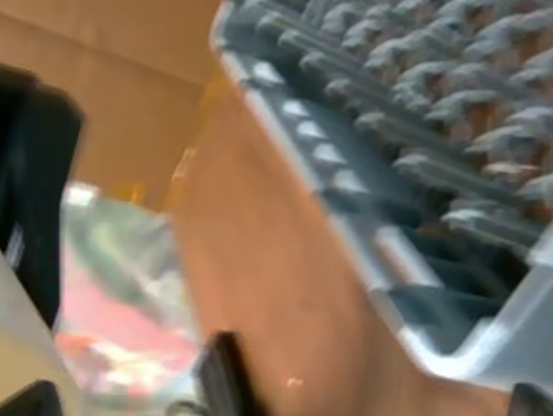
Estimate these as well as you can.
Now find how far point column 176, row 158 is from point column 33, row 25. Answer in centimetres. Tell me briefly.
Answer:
Between point column 33, row 25 and point column 176, row 158, the distance is 26.5 cm.
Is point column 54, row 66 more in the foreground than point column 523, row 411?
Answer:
no
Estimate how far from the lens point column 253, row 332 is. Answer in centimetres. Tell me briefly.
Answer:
Seen from the camera, point column 253, row 332 lies at a depth of 61.9 cm.
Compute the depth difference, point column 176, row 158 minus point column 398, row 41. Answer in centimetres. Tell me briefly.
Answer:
The depth of point column 176, row 158 exceeds that of point column 398, row 41 by 43.6 cm.
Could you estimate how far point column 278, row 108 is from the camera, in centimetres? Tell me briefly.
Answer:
The camera sees point column 278, row 108 at a depth of 49.4 cm.
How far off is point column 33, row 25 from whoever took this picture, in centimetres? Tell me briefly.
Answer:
Measured from the camera, point column 33, row 25 is 78.4 cm away.
